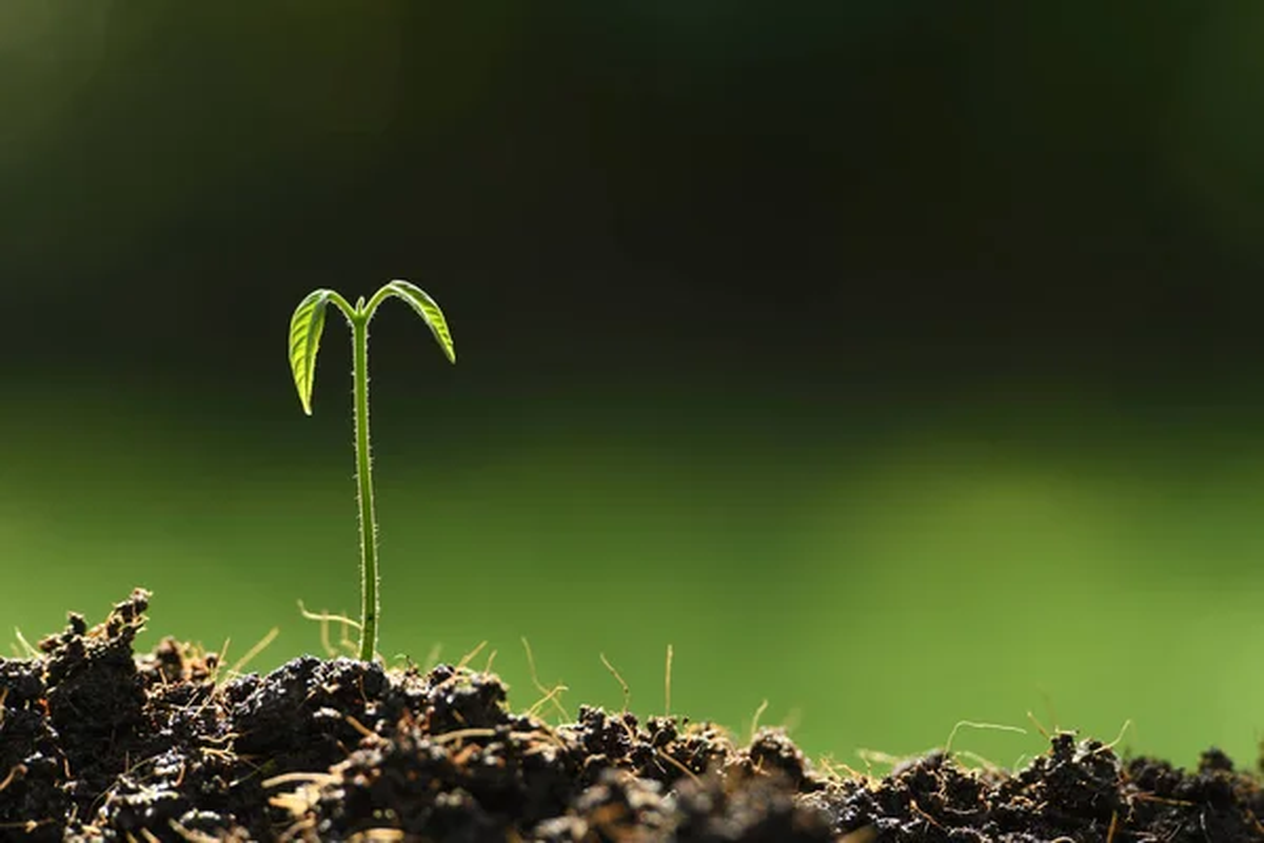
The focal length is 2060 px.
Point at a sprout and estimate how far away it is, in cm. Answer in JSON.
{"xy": [361, 374], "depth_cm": 35.1}
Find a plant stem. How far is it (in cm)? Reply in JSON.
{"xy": [367, 485], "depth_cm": 35.3}
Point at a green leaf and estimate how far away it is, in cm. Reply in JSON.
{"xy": [306, 342], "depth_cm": 34.3}
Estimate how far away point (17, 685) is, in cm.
35.9
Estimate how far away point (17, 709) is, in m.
0.36
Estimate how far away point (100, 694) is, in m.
0.36
